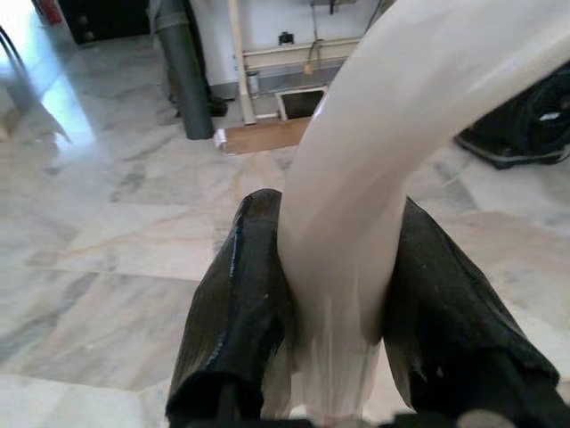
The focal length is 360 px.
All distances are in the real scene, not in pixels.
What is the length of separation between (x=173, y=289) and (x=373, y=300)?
0.978 metres

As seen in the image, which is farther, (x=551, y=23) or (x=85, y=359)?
(x=85, y=359)

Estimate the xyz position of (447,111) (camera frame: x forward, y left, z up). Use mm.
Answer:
(68, -31, 19)

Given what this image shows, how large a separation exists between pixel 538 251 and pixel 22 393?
1322 mm

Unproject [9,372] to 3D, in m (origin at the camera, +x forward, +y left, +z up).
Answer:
(0.834, 0.640, -0.381)

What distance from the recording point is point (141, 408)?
755 millimetres

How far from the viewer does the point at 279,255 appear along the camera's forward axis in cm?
6.4

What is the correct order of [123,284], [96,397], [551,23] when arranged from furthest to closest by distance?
[123,284], [96,397], [551,23]

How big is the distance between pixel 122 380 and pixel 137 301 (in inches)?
7.96

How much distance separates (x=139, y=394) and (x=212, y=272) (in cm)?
86.7

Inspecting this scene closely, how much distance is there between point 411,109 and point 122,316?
999mm

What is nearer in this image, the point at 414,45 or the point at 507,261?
the point at 414,45

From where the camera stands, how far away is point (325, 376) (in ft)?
0.252

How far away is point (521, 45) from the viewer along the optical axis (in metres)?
0.062

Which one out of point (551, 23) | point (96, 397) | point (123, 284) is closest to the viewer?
point (551, 23)

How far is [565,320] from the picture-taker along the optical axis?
0.820 m

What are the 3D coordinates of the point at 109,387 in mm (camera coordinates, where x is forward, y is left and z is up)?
(791, 390, -397)

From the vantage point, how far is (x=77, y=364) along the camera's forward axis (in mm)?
833

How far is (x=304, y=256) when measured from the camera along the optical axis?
60 millimetres

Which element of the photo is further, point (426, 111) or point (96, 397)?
point (96, 397)

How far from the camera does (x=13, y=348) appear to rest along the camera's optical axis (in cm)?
87.3

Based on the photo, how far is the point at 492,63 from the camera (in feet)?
0.208

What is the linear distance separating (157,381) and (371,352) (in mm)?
852
